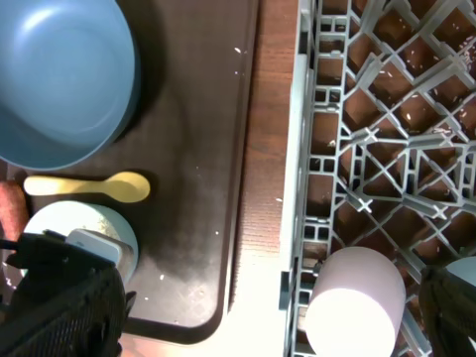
the carrot distance (gripper tips) (cm) = 38.5
